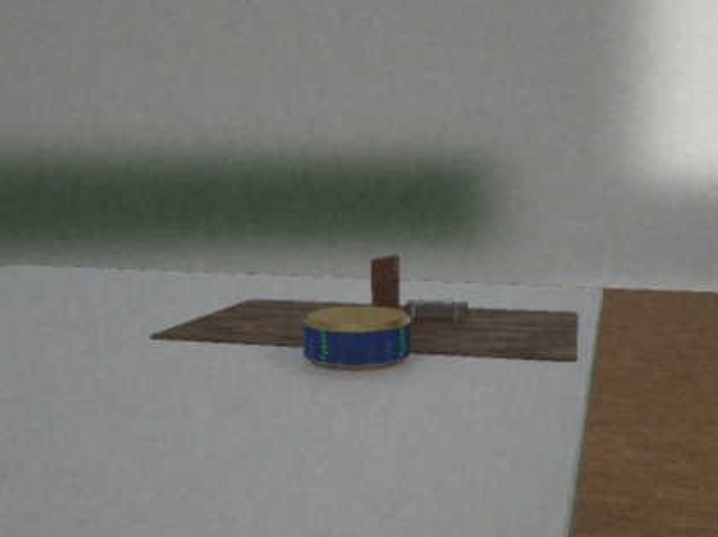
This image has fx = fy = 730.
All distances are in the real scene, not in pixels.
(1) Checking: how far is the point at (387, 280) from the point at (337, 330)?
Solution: ~18.1 centimetres
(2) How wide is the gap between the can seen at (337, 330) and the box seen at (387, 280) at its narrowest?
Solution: ~7.9 centimetres
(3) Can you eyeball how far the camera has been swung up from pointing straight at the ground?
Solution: ~83 degrees
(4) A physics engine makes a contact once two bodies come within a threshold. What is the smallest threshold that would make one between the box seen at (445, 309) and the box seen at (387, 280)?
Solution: ~0.9 centimetres
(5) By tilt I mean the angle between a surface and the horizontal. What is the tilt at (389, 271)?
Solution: ~90 degrees
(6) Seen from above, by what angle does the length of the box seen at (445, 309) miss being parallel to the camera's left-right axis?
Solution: ~14 degrees
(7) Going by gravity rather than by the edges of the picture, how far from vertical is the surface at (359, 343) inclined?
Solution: ~0 degrees
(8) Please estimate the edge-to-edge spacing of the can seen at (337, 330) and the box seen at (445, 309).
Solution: ~13.0 centimetres
